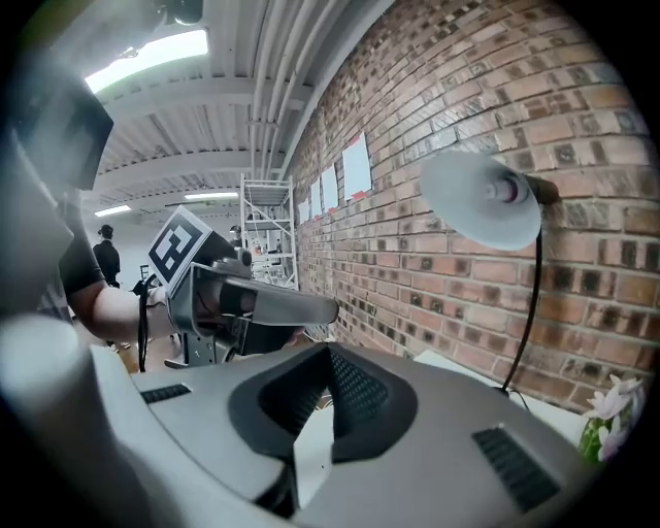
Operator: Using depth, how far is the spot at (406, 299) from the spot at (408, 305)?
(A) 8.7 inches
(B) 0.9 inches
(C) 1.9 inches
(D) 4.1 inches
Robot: B
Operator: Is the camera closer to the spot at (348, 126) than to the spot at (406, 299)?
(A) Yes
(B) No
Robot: B
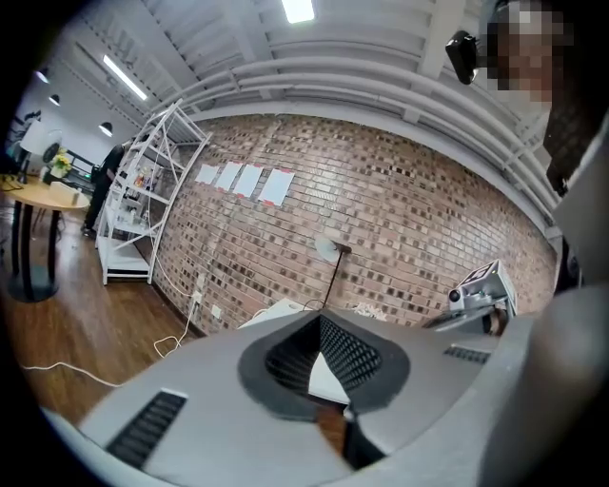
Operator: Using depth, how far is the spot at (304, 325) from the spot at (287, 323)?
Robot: 0.4 inches
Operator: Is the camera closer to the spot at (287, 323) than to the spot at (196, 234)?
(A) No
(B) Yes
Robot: B
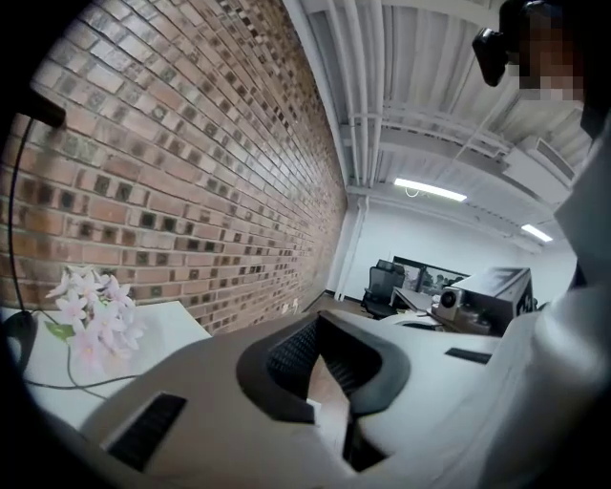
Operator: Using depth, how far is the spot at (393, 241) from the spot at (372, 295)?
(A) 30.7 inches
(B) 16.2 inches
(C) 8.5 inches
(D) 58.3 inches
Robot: D
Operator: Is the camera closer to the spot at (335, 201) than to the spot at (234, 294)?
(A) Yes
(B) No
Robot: B
